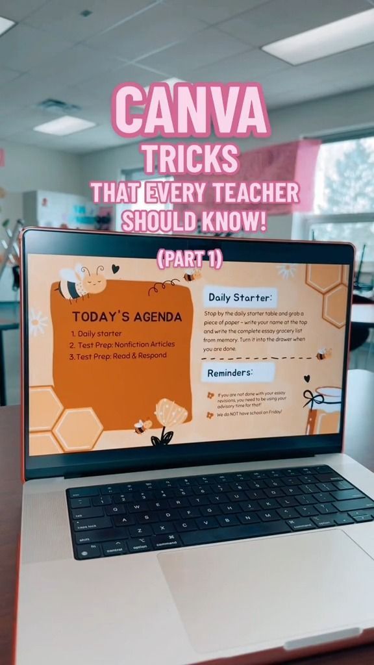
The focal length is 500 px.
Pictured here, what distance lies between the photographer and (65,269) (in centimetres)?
49

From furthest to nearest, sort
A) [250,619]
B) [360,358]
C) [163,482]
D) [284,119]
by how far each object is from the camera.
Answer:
[284,119] > [360,358] > [163,482] > [250,619]

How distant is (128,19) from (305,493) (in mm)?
3577

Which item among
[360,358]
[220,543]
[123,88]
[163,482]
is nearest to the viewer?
[220,543]

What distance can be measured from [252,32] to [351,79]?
1293 millimetres

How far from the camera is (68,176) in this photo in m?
8.23

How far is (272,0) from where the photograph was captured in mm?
2912

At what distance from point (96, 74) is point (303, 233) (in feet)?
8.42

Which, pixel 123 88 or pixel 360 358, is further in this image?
pixel 360 358

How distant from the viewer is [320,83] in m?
4.40

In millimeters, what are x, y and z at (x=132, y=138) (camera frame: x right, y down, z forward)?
(-737, -2605, 6723)

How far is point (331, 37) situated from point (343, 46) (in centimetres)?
15

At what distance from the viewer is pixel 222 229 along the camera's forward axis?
981 mm

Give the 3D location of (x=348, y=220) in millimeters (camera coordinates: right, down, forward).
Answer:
(1588, -1102, 4922)

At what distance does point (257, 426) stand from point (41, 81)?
16.2 feet

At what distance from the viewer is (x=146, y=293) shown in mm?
521

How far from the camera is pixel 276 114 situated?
17.4 ft

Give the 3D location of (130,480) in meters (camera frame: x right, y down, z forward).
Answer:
(-0.06, 0.15, 0.50)

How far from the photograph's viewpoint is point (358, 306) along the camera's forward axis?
228cm

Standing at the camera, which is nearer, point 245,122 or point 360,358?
point 245,122

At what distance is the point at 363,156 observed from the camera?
4762mm

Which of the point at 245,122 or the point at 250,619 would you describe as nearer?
the point at 250,619

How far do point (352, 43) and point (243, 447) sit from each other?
12.7 ft
